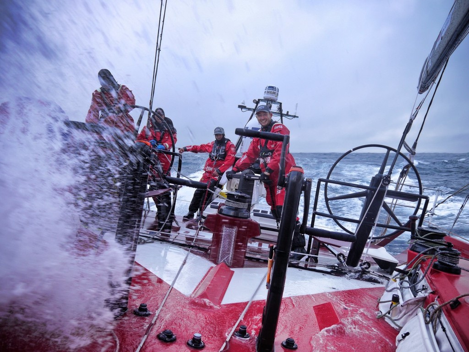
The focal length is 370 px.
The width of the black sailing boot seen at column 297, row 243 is 0.13 meters.
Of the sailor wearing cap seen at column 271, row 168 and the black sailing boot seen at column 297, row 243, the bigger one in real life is the sailor wearing cap.
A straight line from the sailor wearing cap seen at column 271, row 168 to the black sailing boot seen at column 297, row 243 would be 0.75 meters long.
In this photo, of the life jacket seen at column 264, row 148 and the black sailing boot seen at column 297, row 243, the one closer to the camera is the black sailing boot.
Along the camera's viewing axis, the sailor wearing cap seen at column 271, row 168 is 3.63 meters out.
